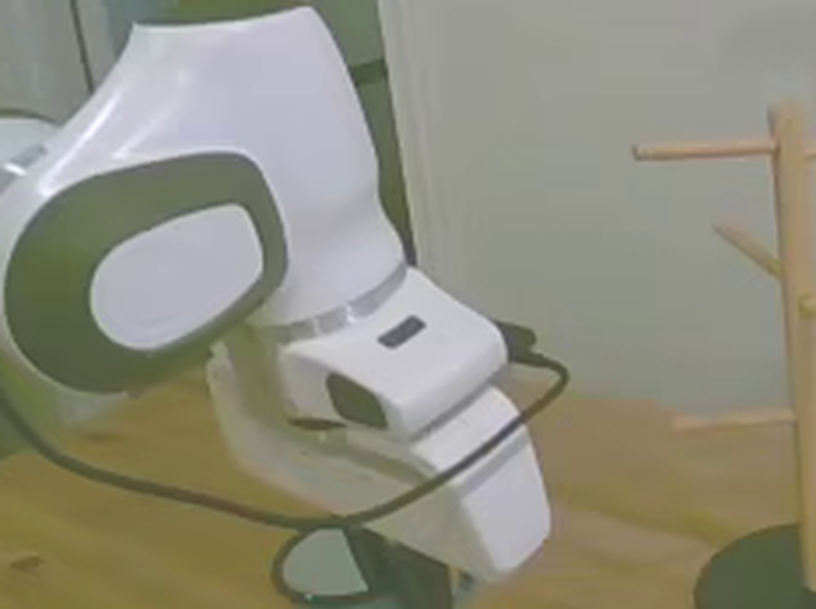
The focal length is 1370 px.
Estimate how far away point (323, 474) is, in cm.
64.4
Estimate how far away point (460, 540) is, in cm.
58.1
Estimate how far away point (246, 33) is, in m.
0.533
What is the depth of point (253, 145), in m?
0.536
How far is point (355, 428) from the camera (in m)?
0.580
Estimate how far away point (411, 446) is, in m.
0.558
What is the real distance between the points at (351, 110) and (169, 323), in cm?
11.8
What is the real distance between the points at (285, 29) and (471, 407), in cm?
17.3
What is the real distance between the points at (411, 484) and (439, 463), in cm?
4.4
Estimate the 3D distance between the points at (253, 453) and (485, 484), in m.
0.175
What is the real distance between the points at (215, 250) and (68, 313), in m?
0.058
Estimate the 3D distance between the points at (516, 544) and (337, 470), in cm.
10.4
